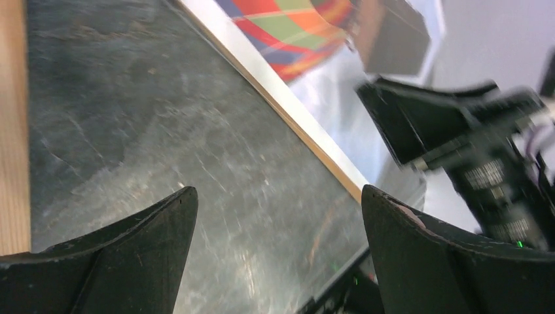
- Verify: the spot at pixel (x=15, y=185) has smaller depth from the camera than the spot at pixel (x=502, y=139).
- Yes.
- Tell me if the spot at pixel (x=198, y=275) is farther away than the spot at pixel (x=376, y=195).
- Yes.
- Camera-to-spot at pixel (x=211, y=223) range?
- 8.5 inches.
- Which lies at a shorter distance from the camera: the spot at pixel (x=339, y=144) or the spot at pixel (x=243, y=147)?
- The spot at pixel (x=243, y=147).
